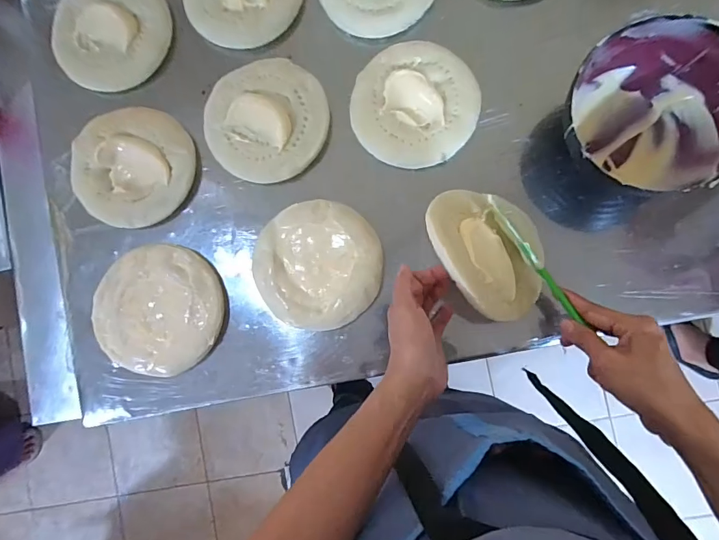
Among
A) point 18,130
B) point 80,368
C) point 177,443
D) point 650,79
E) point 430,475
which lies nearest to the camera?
point 430,475

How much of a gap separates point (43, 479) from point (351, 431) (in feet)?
5.014

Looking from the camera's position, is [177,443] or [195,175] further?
[177,443]

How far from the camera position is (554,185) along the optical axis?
533mm

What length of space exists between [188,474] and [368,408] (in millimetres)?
1211

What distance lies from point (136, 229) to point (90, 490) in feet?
4.242

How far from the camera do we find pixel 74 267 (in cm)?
50.2

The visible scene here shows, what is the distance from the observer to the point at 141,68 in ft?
1.692

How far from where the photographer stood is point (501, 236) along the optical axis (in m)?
0.438

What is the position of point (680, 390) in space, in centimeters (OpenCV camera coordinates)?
(24.7, 9.2, 31.8)

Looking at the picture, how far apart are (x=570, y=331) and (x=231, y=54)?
494 millimetres

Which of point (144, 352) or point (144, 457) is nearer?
point (144, 352)

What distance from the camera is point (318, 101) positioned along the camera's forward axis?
493mm

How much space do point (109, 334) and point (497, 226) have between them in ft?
1.502

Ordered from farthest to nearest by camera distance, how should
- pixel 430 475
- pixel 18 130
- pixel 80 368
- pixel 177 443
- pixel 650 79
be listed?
pixel 177 443
pixel 18 130
pixel 80 368
pixel 650 79
pixel 430 475

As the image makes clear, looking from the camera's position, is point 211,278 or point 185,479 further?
point 185,479

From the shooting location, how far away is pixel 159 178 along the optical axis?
1.609 feet

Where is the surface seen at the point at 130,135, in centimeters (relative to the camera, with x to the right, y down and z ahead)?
(-27.5, -16.2, 49.6)

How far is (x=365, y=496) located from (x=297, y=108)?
0.410 metres

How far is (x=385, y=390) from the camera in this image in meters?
0.337

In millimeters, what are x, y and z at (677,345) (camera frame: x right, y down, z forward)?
(852, 203, 1110)

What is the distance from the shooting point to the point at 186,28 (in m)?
0.518

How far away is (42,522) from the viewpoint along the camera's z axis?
1351mm
